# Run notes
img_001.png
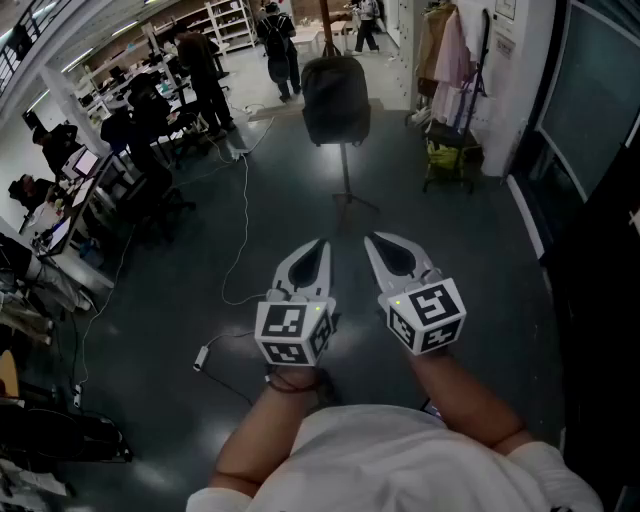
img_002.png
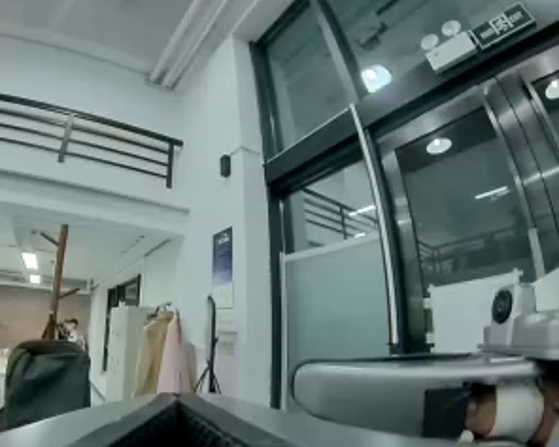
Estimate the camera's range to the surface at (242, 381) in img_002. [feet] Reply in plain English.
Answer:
Around 6.1 feet.
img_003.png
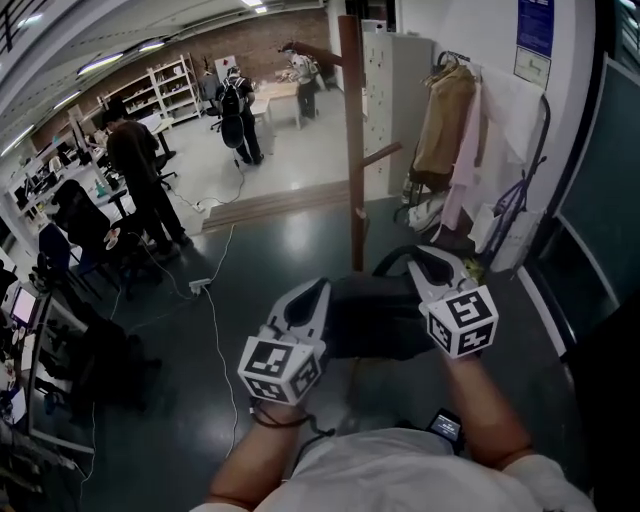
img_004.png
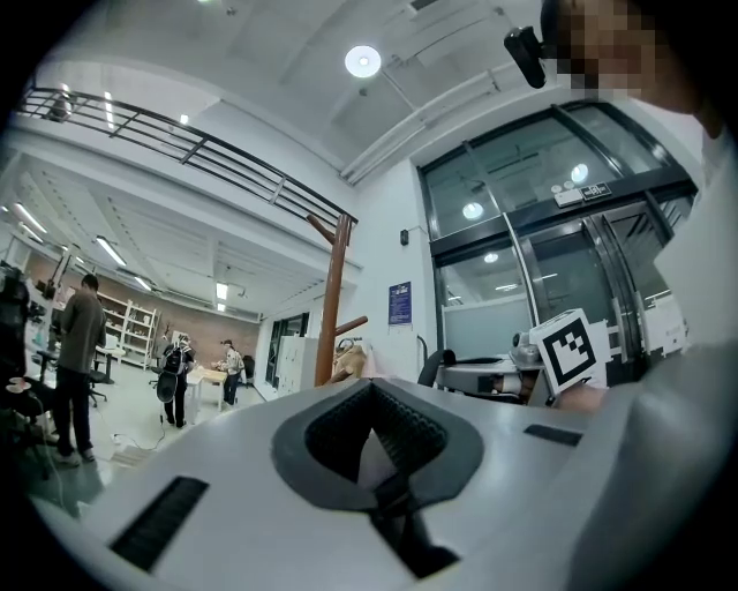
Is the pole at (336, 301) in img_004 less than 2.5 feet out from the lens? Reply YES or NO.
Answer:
YES
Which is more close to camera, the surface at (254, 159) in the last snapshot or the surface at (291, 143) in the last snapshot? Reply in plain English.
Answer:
The surface at (254, 159) in the last snapshot, by the look of it.
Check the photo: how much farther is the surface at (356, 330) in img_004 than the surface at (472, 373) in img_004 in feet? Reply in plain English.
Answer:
That's about 6.9 feet.
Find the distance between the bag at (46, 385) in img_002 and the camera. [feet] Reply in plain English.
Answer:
2.0 feet from the camera.
